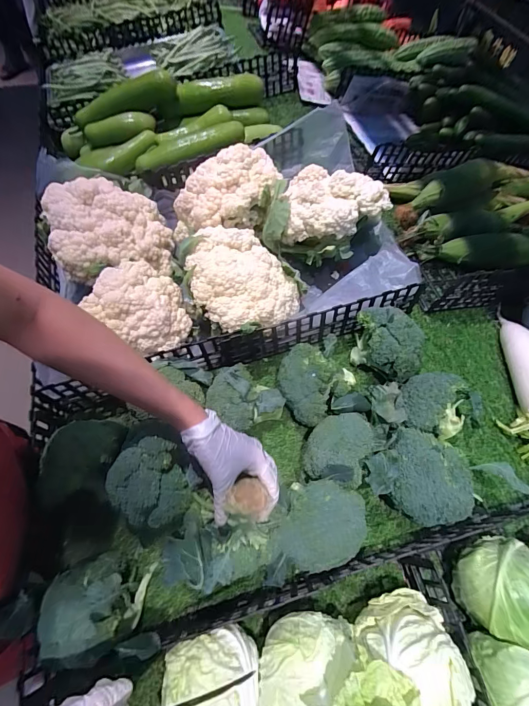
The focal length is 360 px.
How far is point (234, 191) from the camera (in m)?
0.64
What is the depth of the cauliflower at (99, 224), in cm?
69.3
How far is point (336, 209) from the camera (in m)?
0.62
